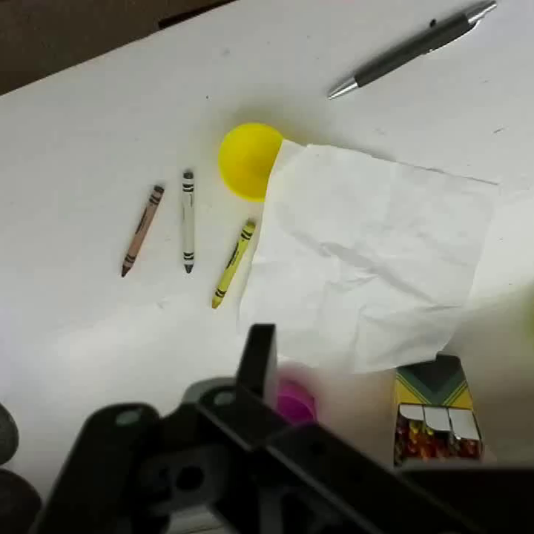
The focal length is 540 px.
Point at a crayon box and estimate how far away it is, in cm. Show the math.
Position in the image: (435, 420)
Edge pixels: (395, 411), (472, 406)
Size in pixels = sqrt((472 - 395)^2 + (411 - 406)^2) = 77 px
True size: about 5.9 cm
Depth = focal length * true size / size in pixels = 540 * 5.9 / 77 = 41.4 cm
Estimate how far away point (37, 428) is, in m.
0.565
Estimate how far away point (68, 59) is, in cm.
122.0
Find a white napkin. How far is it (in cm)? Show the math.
Position in the image: (373, 227)
Edge pixels: (259, 241), (469, 290)
Size in pixels = sqrt((469 - 259)^2 + (290 - 241)^2) = 216 px
True size: about 18.6 cm
Depth = focal length * true size / size in pixels = 540 * 18.6 / 216 = 46.5 cm
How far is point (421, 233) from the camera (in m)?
0.455
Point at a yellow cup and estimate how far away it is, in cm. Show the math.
Position in the image: (251, 143)
Edge pixels: (235, 193), (257, 123)
Size in pixels = sqrt((257 - 235)^2 + (193 - 123)^2) = 73 px
True size: about 5.8 cm
Depth = focal length * true size / size in pixels = 540 * 5.8 / 73 = 42.9 cm
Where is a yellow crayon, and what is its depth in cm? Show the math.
Position in the image: (251, 225)
Edge pixels: (213, 308), (252, 220)
Size in pixels = sqrt((252 - 213)^2 + (308 - 220)^2) = 96 px
True size: about 8.9 cm
Depth = focal length * true size / size in pixels = 540 * 8.9 / 96 = 50.1 cm
